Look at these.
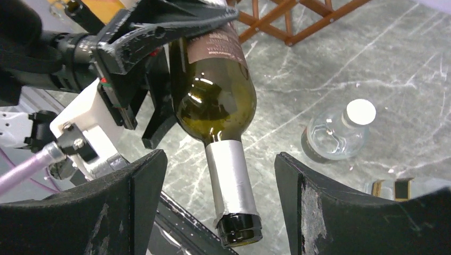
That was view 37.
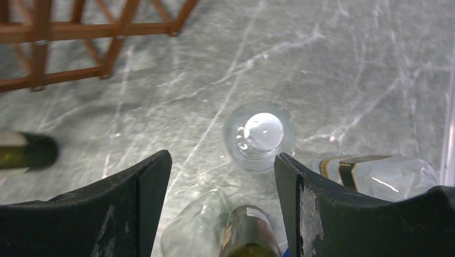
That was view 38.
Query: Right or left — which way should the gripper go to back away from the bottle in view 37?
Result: left
